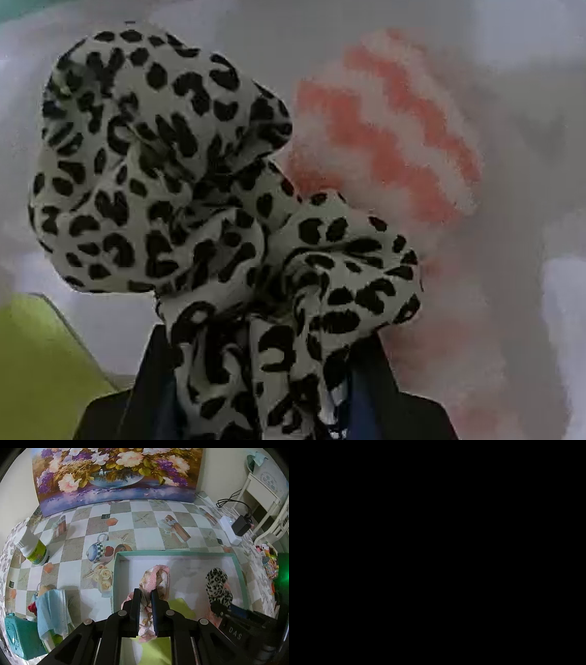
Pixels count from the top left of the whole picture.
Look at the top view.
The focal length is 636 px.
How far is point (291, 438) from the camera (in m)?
0.11
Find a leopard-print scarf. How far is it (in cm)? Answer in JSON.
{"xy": [202, 192], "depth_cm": 11.5}
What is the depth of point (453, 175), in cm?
14.2
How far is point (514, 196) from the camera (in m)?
0.16
